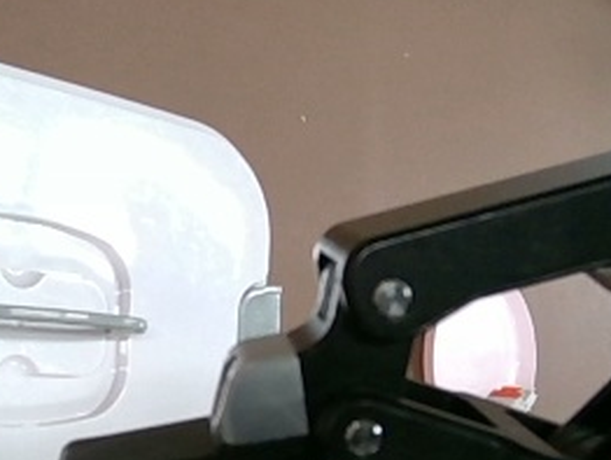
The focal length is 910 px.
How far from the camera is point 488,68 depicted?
99.6cm

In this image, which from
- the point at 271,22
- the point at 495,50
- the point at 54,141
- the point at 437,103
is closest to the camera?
the point at 54,141

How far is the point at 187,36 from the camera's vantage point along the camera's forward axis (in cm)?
70.1

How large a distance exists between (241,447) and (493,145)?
0.895 m

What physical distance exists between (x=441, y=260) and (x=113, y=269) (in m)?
0.341

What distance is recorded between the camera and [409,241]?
12.5 cm

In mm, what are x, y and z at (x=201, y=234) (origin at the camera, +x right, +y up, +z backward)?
(-57, -3, -490)

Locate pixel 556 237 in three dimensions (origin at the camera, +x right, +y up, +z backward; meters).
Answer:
(0.035, -0.001, -0.130)

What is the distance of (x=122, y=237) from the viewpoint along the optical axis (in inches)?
17.85

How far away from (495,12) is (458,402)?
3.049 ft

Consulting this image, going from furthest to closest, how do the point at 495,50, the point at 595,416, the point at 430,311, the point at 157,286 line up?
the point at 495,50 → the point at 157,286 → the point at 595,416 → the point at 430,311

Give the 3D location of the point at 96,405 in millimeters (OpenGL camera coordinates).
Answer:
(-103, -86, -434)

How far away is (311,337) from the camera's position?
0.424ft

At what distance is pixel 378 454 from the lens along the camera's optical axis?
126 mm

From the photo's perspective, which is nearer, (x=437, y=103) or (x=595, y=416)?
(x=595, y=416)

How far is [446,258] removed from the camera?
127 millimetres

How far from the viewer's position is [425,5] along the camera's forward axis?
3.031 feet

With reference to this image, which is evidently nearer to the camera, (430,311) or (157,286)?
(430,311)

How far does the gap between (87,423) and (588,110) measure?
0.881 m

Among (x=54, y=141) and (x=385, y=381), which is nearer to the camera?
(x=385, y=381)

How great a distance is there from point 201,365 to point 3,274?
0.125m

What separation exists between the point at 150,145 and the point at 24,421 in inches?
6.12

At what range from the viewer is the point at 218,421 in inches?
5.07
